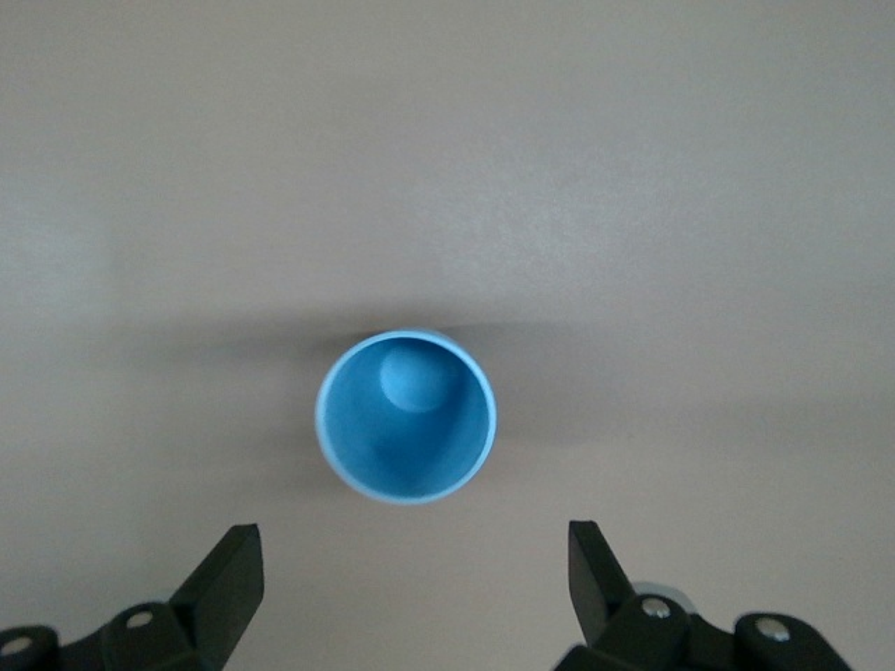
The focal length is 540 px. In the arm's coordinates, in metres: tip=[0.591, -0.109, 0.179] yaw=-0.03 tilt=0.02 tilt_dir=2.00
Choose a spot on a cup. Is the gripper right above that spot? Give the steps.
Cup: at (406, 401)
Spot straight below the gripper: (434, 401)
Error right in the image ≈ -0.019 m
Error up in the image ≈ -0.001 m
Image right, in the arm's axes = (cos(yaw), sin(yaw)) = (cos(-0.03), sin(-0.03)) = (1.000, -0.030)
Image up, in the arm's axes = (-sin(yaw), cos(yaw)) = (0.030, 1.000)
Move = error right × image right + error up × image up = -0.019 × (1.000, -0.030) + (-0.001) × (0.030, 1.000) = (-0.019, 0.000) m
New position = tip + move = (0.591, -0.109) + (-0.019, 0.000) = (0.572, -0.109) m
Distance to move = √((-0.019)² + 0.000²) = 0.019 m
Lined up (within 0.02 m)? 0.019 < 0.02, so yes
